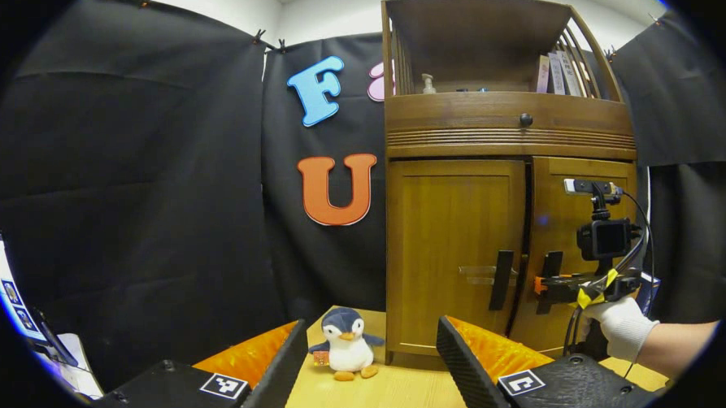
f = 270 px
(1) I'm checking: the spot at column 474, row 239 further than 26 cm from the camera? Yes or no?
Solution: yes
(2) Pick the nearer of the spot at column 511, row 58 and the spot at column 506, row 245.
Solution: spot at column 506, row 245
(3) What's the depth of the spot at column 283, row 132 in this frame, in cm? Just the number.
Solution: 95.6
(4) please estimate depth for the spot at column 511, row 43
(Unit: cm) Just the number.
Solution: 58.7
